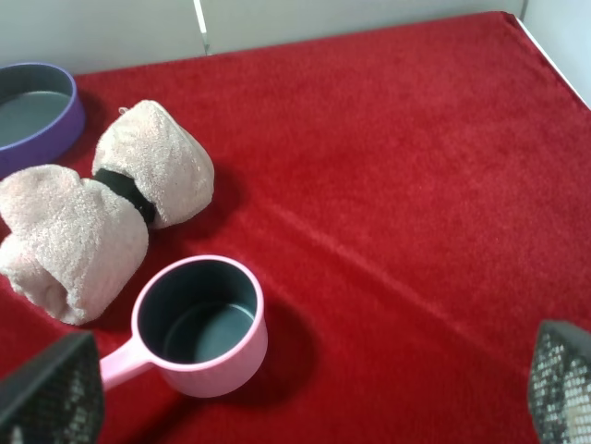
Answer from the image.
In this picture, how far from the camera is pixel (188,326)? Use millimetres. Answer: 416 millimetres
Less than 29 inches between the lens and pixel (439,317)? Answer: yes
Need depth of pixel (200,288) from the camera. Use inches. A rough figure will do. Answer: 16 inches
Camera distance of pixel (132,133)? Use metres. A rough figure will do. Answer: 0.44 metres
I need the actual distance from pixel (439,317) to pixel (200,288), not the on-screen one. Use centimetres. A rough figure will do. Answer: 17 centimetres
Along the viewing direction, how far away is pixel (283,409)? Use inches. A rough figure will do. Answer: 15 inches
